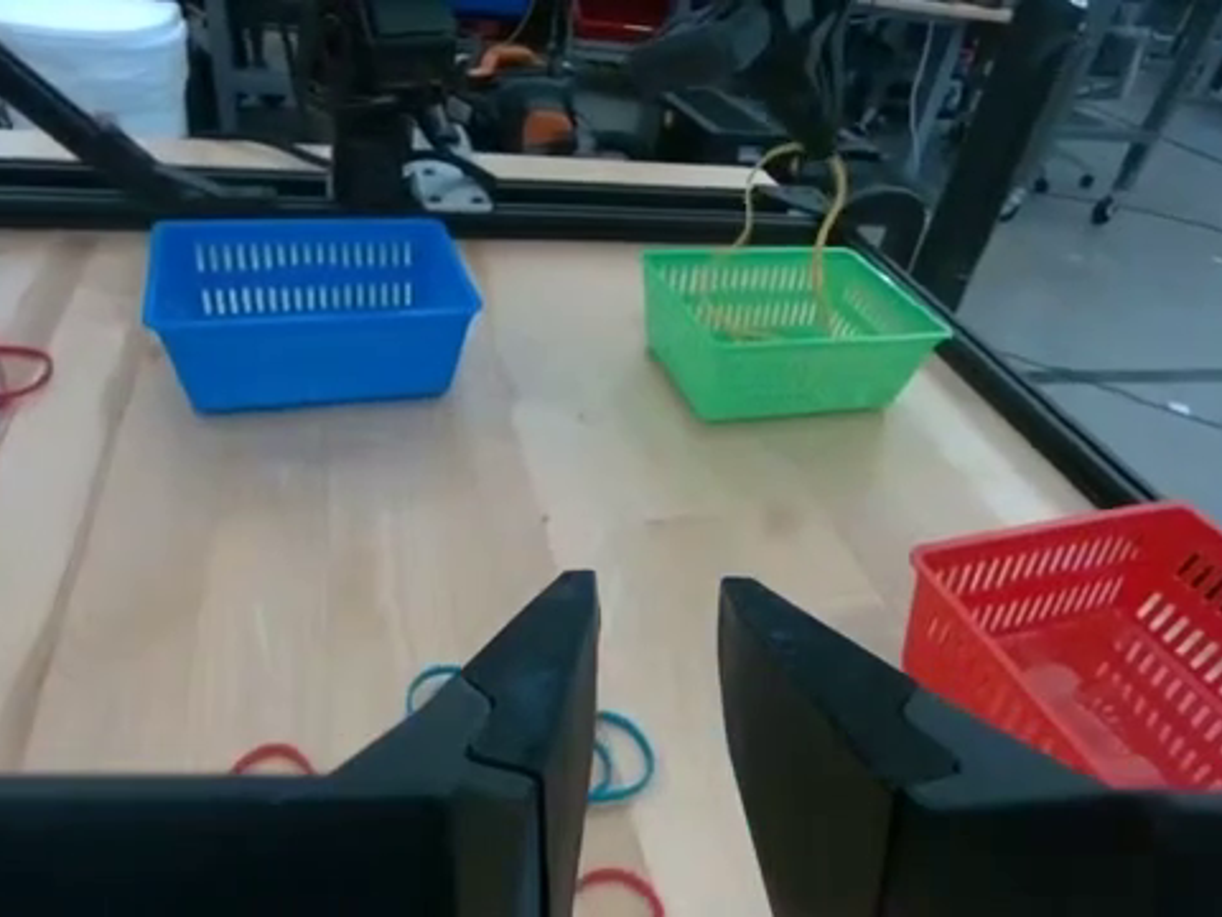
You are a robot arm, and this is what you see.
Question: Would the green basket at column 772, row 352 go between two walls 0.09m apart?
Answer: No

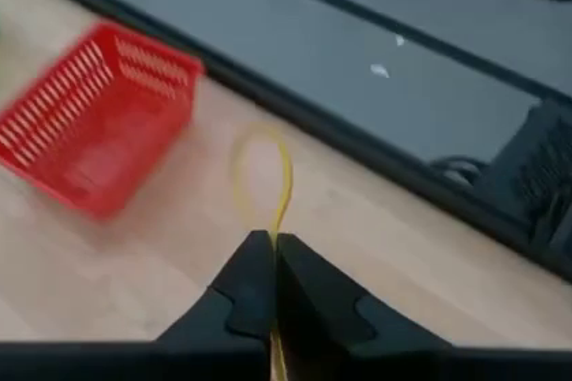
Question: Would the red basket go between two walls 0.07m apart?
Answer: No

